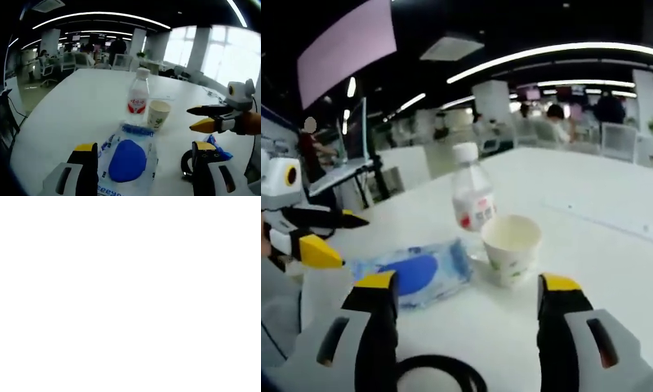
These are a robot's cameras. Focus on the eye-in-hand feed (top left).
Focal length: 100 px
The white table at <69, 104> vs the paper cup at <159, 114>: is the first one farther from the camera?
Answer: yes
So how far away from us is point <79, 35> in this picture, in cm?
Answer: 235.7
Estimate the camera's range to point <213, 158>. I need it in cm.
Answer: 5.0
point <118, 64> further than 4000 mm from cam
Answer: no
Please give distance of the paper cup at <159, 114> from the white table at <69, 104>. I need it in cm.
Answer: 34.5
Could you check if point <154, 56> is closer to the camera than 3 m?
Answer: no
